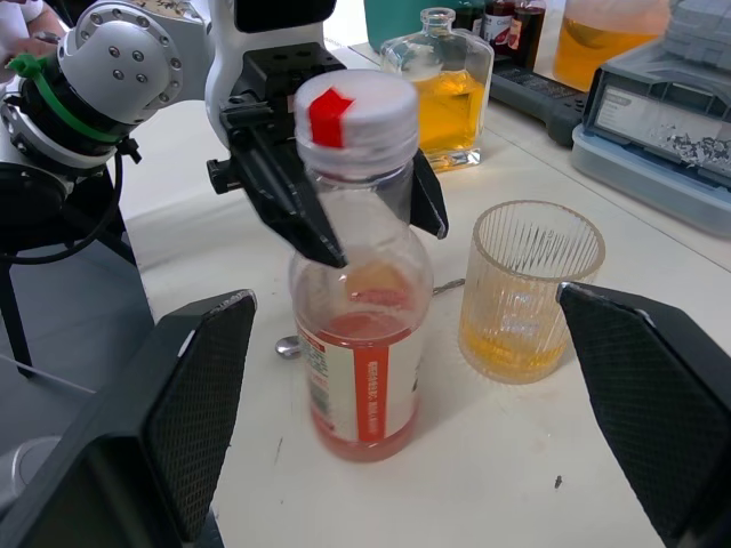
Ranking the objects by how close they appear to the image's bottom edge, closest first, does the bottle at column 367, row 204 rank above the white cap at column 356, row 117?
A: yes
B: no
A: yes
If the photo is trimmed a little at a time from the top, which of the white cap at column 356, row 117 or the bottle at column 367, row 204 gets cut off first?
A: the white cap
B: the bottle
A: the white cap
